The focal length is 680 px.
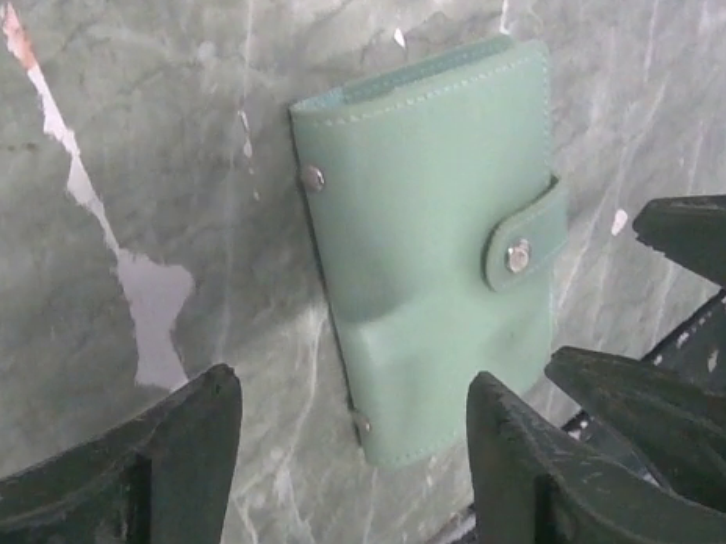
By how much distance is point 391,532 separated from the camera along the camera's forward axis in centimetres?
22.1

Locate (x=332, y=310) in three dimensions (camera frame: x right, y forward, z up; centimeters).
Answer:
(-0.8, 17.7, -1.0)

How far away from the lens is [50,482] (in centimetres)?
8.3

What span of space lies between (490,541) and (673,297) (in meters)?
0.22

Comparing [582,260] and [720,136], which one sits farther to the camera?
[720,136]

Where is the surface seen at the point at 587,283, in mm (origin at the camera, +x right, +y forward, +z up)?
(85, 252, -5)

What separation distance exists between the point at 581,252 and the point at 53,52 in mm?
182

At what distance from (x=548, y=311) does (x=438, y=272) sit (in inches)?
2.35

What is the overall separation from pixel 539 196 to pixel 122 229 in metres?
0.11

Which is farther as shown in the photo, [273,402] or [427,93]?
[273,402]

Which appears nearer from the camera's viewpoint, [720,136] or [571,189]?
[571,189]

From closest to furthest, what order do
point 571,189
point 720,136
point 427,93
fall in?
point 427,93
point 571,189
point 720,136

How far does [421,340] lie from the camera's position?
0.18m

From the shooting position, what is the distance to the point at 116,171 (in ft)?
0.45

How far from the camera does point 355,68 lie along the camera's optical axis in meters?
0.17

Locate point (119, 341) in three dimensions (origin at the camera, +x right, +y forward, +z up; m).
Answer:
(-0.053, 0.147, -0.015)

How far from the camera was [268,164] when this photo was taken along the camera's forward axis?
0.520 feet

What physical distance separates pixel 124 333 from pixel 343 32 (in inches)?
3.36

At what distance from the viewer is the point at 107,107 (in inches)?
5.27

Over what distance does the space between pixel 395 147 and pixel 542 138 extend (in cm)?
5.5

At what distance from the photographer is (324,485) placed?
0.20 meters

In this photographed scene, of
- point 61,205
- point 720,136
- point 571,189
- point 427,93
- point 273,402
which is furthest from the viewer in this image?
point 720,136

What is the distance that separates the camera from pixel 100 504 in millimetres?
76
